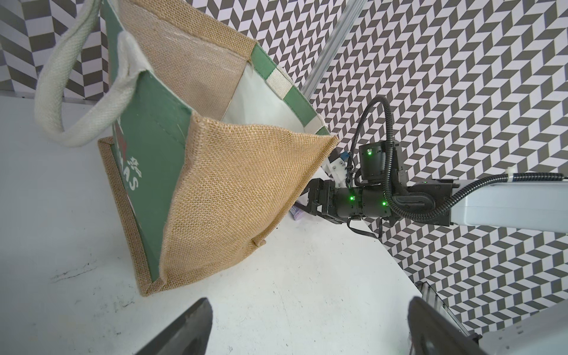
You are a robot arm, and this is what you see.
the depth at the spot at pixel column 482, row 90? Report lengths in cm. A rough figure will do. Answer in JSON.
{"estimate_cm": 46}
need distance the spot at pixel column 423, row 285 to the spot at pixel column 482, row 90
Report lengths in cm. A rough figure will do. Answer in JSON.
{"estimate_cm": 51}
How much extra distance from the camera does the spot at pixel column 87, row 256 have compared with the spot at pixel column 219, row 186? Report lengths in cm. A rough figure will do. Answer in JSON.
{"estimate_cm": 7}
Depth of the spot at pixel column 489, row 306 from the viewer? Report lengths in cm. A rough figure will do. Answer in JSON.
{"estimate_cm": 52}
